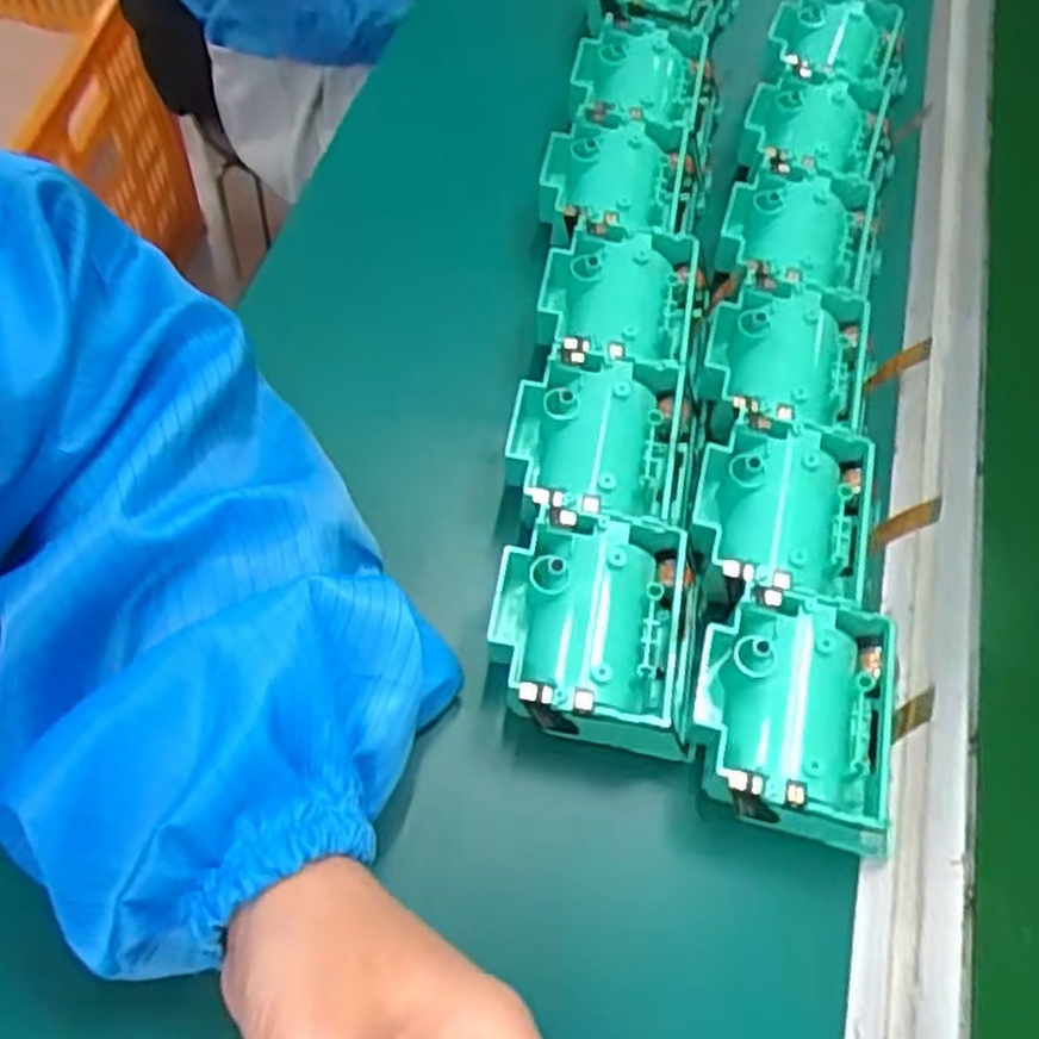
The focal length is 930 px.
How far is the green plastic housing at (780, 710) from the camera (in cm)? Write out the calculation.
Endpoints: (795, 593), (797, 836)
Physical size ≈ 8.6 cm
Size in pixels = sqrt((797 - 795)^2 + (836 - 593)^2) = 243 px
Depth = focal length * physical size / size in pixels = 930 * 8.6 / 243 = 32.9 cm
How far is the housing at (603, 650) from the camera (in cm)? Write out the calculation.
Endpoints: (595, 517), (595, 745)
Physical size ≈ 8.2 cm
Size in pixels = 745 - 517 = 228 px
Depth = focal length * physical size / size in pixels = 930 * 8.2 / 228 = 33.4 cm
